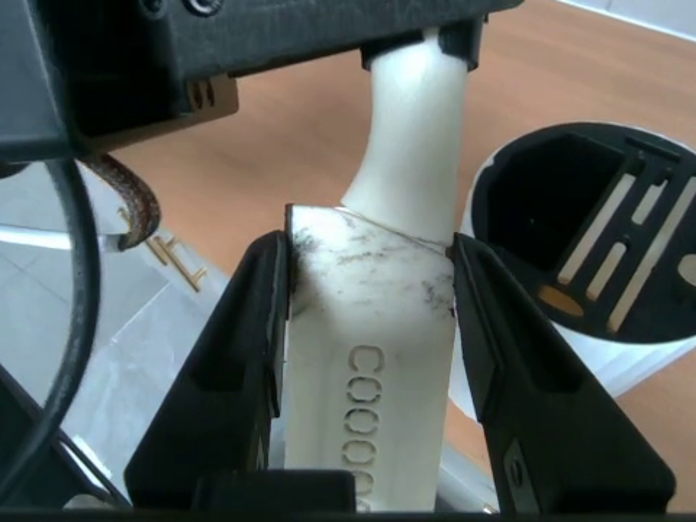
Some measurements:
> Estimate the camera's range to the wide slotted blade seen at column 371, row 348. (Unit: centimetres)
13.9 cm
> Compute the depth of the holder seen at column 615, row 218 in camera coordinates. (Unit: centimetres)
26.1 cm
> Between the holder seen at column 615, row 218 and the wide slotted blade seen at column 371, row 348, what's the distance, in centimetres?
19.1 cm
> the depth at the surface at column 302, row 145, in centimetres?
58.4 cm
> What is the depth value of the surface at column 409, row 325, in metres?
0.137 m
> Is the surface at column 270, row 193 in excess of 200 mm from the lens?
yes
